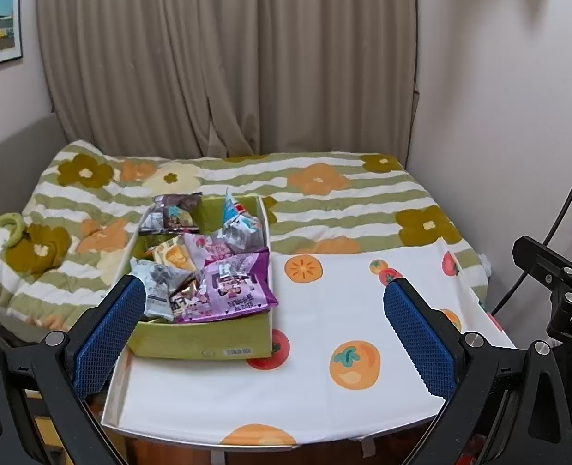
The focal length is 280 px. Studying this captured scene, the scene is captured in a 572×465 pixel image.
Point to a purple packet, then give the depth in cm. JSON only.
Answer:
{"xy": [238, 292], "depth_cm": 37.0}

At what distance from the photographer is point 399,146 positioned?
157.9 centimetres

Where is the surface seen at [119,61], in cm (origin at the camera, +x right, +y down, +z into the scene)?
(-83.7, -84.9, 106.3)

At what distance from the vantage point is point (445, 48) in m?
0.993

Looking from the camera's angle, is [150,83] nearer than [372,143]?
Yes

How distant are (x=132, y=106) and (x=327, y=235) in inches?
47.12

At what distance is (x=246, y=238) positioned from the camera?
480mm

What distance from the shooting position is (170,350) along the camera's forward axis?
15.86 inches

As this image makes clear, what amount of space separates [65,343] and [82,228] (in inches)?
43.47

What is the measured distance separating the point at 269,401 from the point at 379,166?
1.315m

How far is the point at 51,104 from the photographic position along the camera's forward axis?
1038 mm

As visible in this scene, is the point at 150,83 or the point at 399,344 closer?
the point at 399,344

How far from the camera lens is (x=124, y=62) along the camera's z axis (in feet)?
3.521

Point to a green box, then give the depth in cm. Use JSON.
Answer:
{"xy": [201, 338], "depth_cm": 38.8}

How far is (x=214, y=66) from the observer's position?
45.33 inches

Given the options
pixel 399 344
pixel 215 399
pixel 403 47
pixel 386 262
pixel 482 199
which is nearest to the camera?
pixel 215 399

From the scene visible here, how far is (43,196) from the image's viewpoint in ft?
2.968

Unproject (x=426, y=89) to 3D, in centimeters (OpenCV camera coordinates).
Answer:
(78.8, -74.6, 127.0)

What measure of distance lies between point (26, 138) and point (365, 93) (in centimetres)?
181.1
